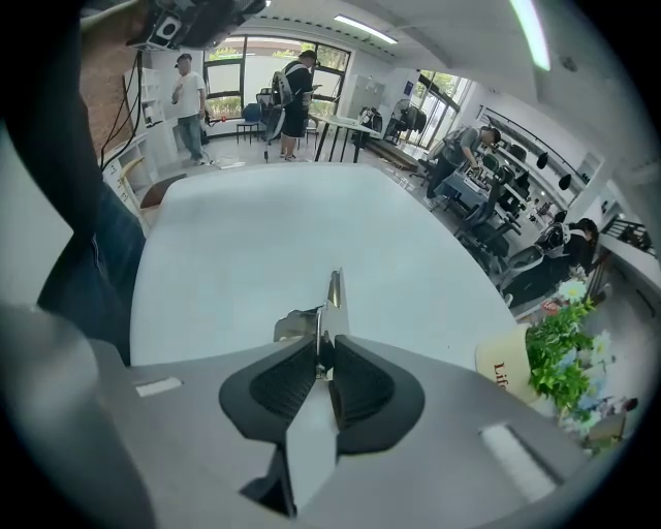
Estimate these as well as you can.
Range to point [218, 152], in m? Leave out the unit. 2.303
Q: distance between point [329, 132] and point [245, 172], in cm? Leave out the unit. 411.0
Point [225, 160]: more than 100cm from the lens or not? yep
